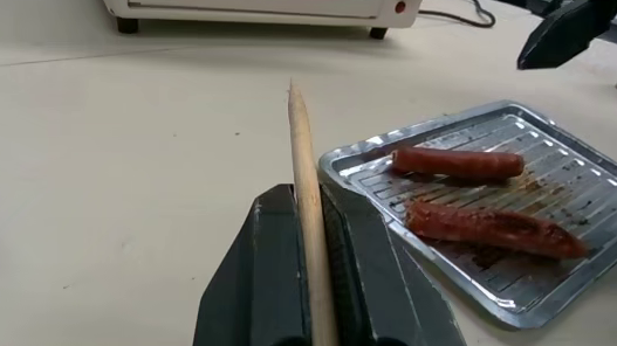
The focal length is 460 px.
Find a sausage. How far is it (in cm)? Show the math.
Location: (513, 230)
Edges: (406, 214), (583, 243)
Apparent span = sqrt((583 - 406)^2 + (243 - 214)^2) = 179 px
Actual span: about 9.3 cm
Depth = focal length * actual span / apparent span = 460 * 9.3 / 179 = 23.9 cm
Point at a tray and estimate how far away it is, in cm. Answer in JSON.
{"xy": [570, 186], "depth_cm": 30.9}
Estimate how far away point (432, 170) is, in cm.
28.2
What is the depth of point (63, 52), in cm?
34.1
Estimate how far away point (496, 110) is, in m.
0.379
